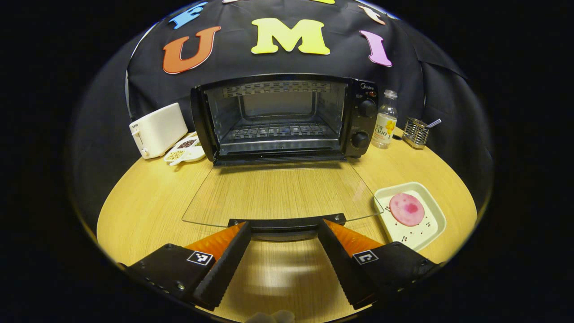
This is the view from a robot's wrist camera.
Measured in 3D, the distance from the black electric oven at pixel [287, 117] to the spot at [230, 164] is 24.7 cm.
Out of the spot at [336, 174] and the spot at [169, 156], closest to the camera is the spot at [336, 174].
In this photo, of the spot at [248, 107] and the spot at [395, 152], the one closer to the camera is the spot at [395, 152].
